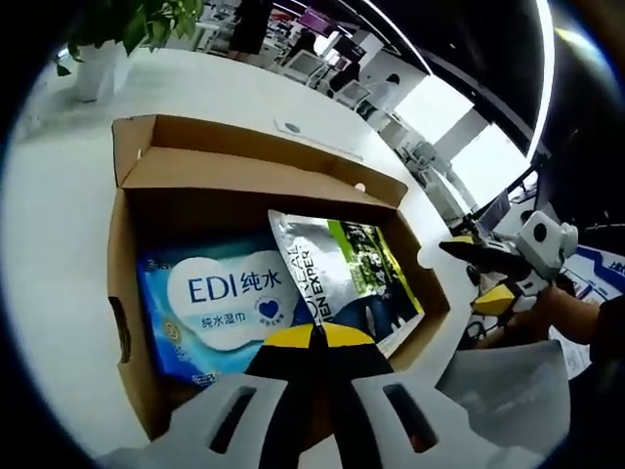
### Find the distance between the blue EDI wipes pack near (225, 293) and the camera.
137 mm.

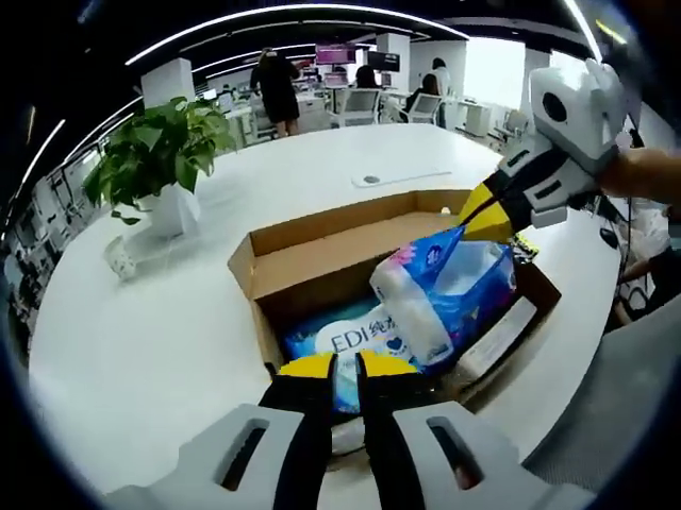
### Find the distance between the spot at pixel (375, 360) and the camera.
96 mm.

